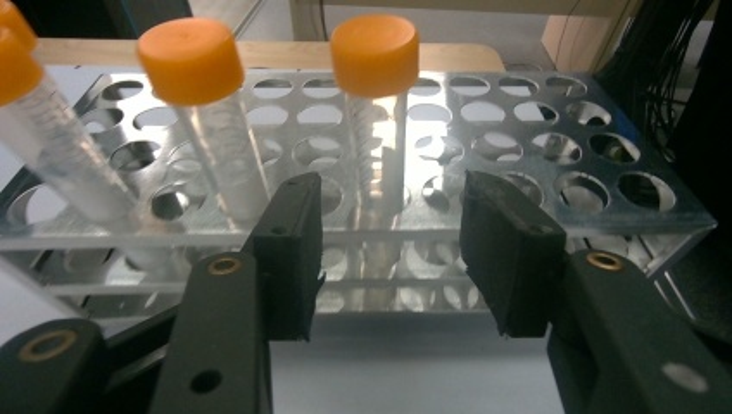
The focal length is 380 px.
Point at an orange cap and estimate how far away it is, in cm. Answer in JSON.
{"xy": [375, 38], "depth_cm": 8.5}
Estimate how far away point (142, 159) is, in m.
0.146
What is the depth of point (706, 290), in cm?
99.3
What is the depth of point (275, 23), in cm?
210.3
